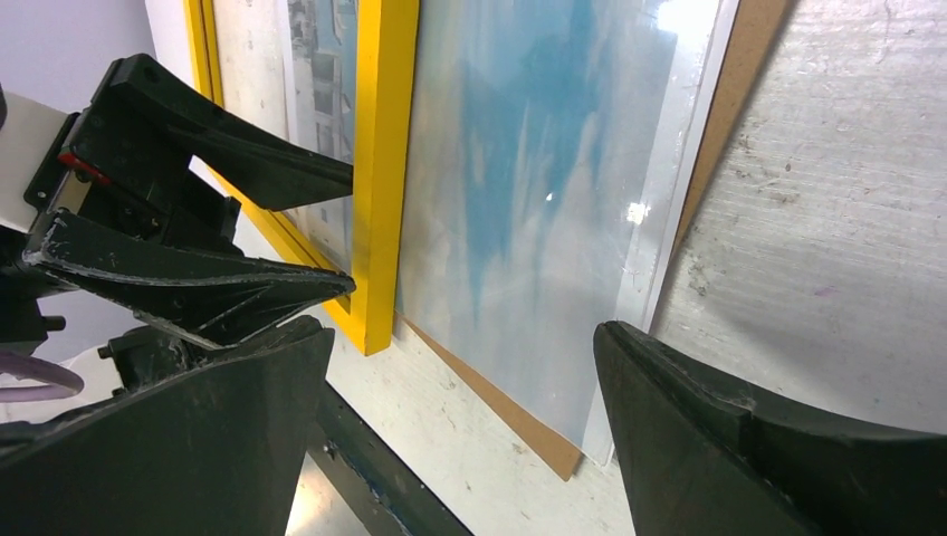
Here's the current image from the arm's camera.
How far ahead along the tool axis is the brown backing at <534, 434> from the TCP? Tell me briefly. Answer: The brown backing at <534, 434>: 0.8cm.
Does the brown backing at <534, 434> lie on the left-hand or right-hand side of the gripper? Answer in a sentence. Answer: Pretty sure it's right.
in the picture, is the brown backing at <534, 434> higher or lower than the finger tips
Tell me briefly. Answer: The brown backing at <534, 434> is lower in the picture.
